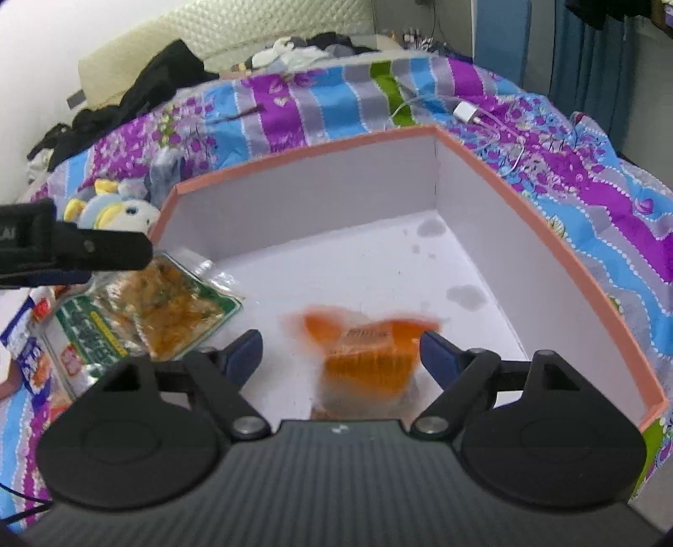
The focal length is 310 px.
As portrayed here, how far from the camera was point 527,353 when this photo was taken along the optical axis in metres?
0.229

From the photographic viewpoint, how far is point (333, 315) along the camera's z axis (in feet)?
1.000

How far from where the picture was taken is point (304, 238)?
1.291 ft

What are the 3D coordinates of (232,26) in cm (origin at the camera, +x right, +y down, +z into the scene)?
(-62.1, -132.7, 132.3)

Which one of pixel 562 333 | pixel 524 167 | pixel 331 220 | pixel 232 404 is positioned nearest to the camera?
pixel 232 404

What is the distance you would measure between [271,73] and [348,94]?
17.8cm

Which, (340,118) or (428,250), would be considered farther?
(340,118)

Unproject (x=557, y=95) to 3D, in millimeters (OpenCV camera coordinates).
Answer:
(1515, -1159, 1578)

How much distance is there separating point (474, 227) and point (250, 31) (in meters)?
1.782

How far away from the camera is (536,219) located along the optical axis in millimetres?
188

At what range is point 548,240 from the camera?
178mm

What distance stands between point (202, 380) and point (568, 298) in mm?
207

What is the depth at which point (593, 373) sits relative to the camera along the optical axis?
0.139 m

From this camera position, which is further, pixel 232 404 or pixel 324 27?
pixel 324 27

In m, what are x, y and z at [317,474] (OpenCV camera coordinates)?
(-0.004, 0.036, 0.043)

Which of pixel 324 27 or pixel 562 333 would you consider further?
pixel 324 27

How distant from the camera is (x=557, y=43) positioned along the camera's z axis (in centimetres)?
132.5

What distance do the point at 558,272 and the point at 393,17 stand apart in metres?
2.020

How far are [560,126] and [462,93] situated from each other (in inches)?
9.28

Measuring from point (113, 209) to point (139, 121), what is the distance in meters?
0.366

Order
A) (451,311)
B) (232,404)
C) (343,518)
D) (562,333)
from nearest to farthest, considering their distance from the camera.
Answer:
(343,518) < (232,404) < (562,333) < (451,311)

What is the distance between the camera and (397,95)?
58.9 cm

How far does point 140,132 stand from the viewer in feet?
1.724
